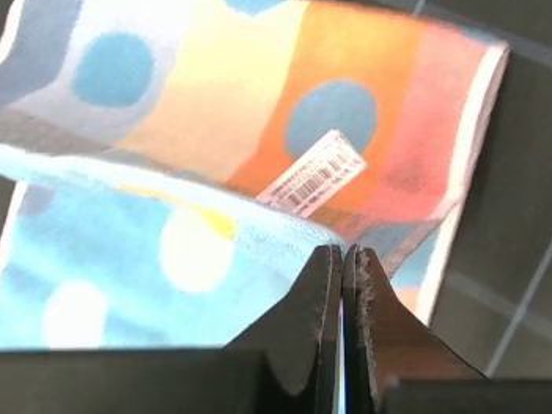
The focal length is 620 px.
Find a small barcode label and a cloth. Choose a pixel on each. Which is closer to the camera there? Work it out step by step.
Small barcode label: pixel (329, 166), depth ≈ 29.2 cm
Cloth: pixel (143, 96), depth ≈ 33.1 cm
Compare the depths: 29.2 < 33.1
Closer to the camera: small barcode label
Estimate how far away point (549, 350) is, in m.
0.264
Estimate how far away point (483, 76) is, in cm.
27.8
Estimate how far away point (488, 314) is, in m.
0.274
